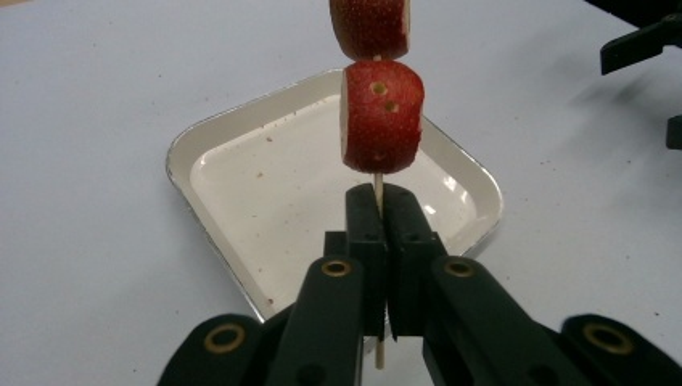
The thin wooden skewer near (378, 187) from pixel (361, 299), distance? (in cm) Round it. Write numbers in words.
Four centimetres
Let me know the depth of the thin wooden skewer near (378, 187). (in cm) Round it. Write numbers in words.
Ten centimetres
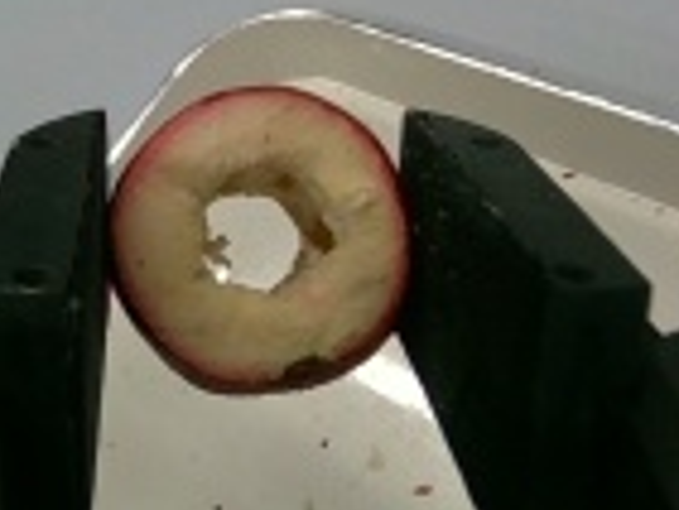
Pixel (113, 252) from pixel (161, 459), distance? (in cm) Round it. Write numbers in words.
Fourteen centimetres
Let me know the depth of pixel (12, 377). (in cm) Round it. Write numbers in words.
Seven centimetres
